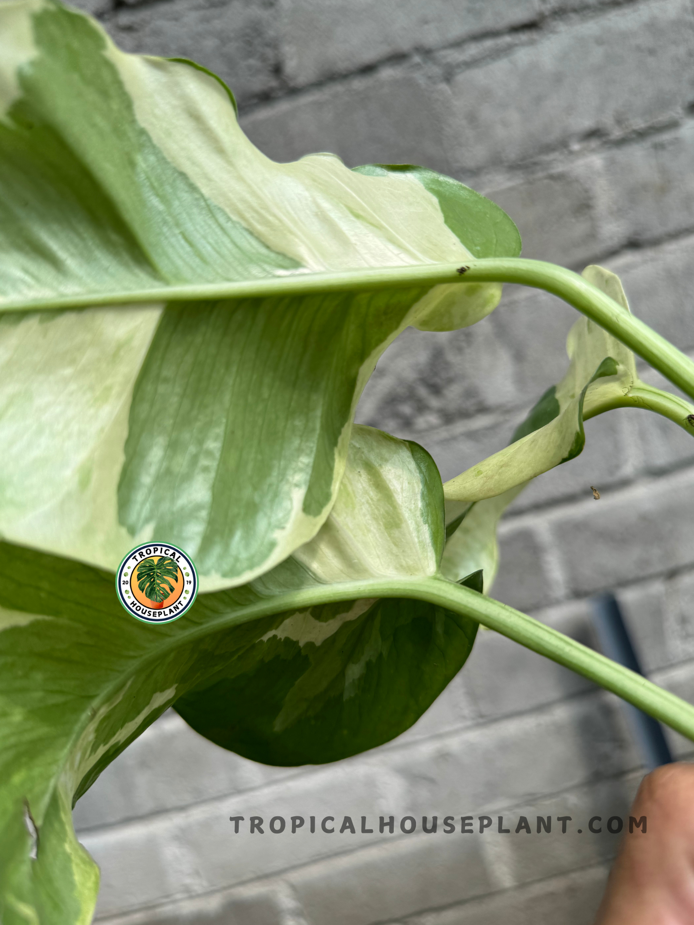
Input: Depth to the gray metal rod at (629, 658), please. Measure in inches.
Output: 14.1 inches
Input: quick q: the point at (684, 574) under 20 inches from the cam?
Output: Yes
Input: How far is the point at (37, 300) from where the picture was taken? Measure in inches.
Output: 4.8 inches
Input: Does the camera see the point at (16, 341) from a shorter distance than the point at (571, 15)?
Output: Yes
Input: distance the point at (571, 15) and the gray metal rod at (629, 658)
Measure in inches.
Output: 10.5 inches
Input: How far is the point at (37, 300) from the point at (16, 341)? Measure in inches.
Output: 0.3 inches
